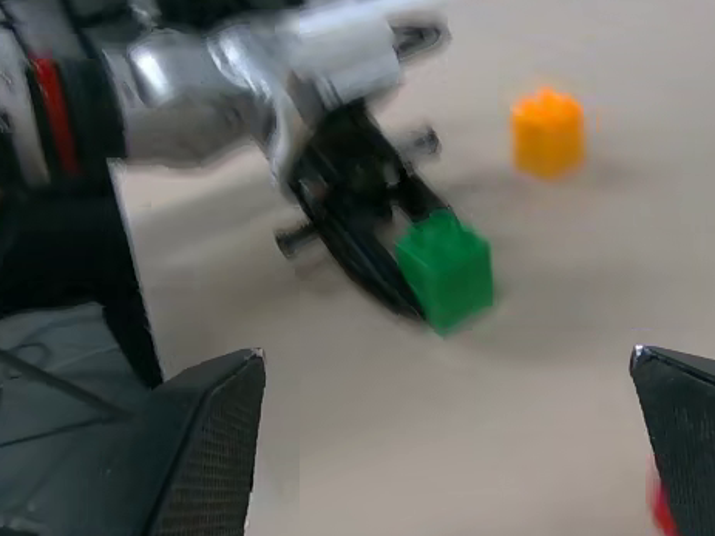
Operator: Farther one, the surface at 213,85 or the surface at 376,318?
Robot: surface at 213,85
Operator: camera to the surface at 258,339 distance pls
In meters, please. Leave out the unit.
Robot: 0.277
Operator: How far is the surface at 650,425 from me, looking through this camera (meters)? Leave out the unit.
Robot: 0.094
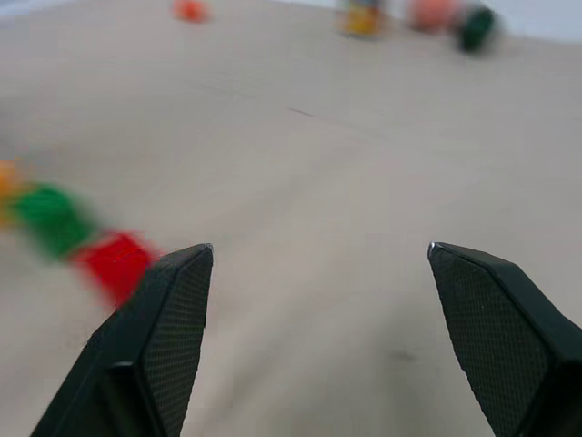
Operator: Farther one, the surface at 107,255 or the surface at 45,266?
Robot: surface at 45,266
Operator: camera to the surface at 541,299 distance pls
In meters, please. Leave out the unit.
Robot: 0.066
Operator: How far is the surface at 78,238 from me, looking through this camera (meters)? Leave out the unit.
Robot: 0.218
